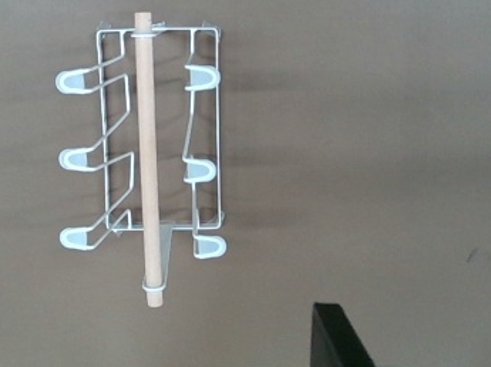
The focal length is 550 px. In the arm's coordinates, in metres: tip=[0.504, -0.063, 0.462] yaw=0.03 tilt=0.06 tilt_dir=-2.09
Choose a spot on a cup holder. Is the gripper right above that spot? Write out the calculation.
Cup holder: at (144, 157)
Where the gripper would land: (188, 126)
Offset right in the image ≈ -0.031 m
Offset up in the image ≈ -0.001 m
Image right, in the arm's axes = (cos(yaw), sin(yaw)) = (cos(0.03), sin(0.03)) = (1.000, 0.030)
Image up, in the arm's axes = (-sin(yaw), cos(yaw)) = (-0.030, 1.000)
Move = offset right × image right + offset up × image up = -0.031 × (1.000, 0.030) + (-0.001) × (-0.030, 1.000) = (-0.031, -0.002) m
New position = tip + move = (0.504, -0.063) + (-0.031, -0.002) = (0.473, -0.065) m
Length of the move = √((-0.031)² + (-0.002)²) = 0.031 m
Lined up (within 0.02 m)? 0.031 ≥ 0.02, so no
